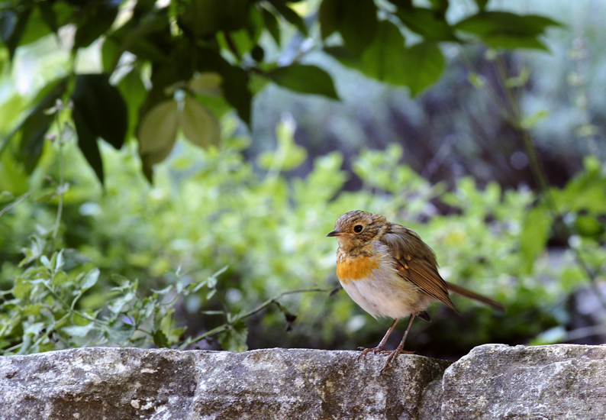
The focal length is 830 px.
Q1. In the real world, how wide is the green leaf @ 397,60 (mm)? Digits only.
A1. 42

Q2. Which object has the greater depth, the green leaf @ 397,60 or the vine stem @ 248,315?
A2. green leaf

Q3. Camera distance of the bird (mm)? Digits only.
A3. 530

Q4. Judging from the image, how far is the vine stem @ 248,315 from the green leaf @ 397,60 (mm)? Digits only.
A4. 251

